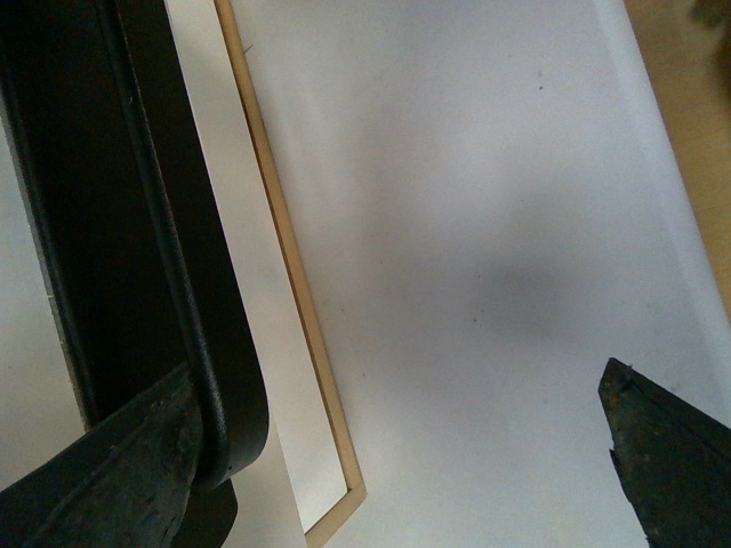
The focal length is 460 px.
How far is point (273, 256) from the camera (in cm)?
26.6
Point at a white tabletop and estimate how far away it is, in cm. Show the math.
Pixel: (480, 228)
Opposite edges: (313, 295), (697, 229)
Apparent span = sqrt((697 - 313)^2 + (295 - 229)^2) = 390 px
Real span ≈ 17.9 cm
Depth = focal length * real span / apparent span = 460 * 17.9 / 390 = 21.1 cm
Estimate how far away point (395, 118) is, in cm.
22.1
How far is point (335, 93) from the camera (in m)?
0.234
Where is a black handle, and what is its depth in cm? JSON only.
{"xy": [150, 228], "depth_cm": 9.2}
